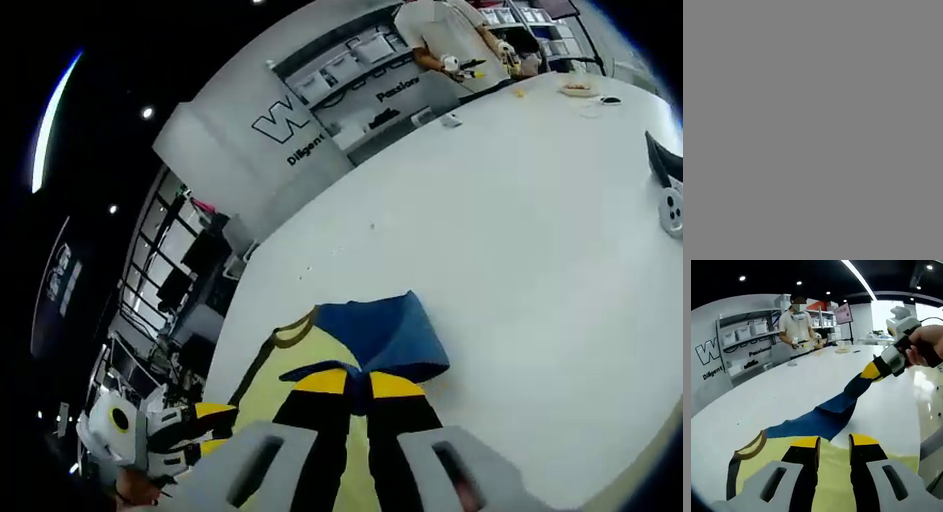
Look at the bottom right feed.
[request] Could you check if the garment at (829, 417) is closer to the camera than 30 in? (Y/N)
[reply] Y
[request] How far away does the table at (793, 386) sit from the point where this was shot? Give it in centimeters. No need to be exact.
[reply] 60
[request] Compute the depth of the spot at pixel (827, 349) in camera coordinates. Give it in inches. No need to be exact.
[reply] 63
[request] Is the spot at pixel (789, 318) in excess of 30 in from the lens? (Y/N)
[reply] Y
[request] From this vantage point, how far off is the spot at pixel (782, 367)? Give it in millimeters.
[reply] 1071
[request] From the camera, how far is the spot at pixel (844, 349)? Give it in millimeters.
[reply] 1296
